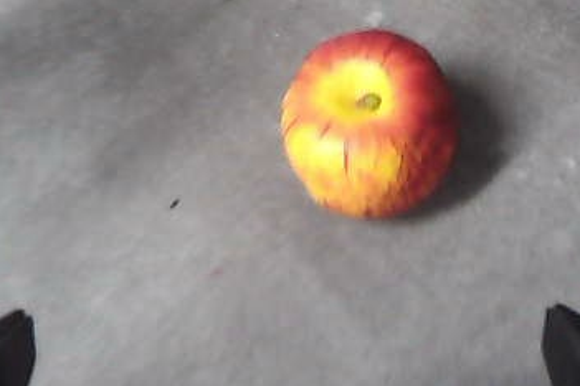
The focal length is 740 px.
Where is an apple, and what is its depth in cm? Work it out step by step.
Pixel: (369, 122)
Opposite edges: (369, 30), (369, 215)
Span in pixels = 215 - 30 = 185 px
True span ≈ 7.4 cm
Depth = focal length × true span / span in pixels = 740 × 7.4 / 185 = 29.6 cm
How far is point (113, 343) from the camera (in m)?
0.332
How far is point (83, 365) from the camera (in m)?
0.331
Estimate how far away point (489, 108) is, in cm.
33.7
